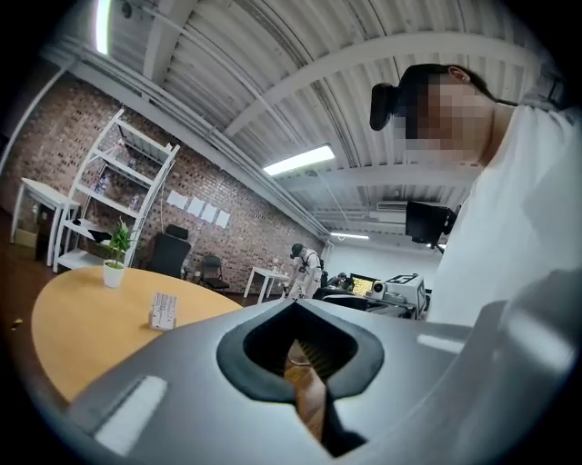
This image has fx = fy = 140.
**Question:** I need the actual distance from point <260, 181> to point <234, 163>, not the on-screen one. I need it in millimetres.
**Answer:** Just about 682 millimetres.

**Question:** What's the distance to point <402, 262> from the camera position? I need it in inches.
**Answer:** I'd estimate 146.9 inches.

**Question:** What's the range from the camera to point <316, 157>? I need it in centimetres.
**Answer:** Maybe 161.4 centimetres.

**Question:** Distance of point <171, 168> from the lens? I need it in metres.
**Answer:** Approximately 1.724 metres.

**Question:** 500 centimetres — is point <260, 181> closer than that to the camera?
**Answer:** Yes

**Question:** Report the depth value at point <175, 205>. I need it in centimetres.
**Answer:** Maybe 186.2 centimetres.

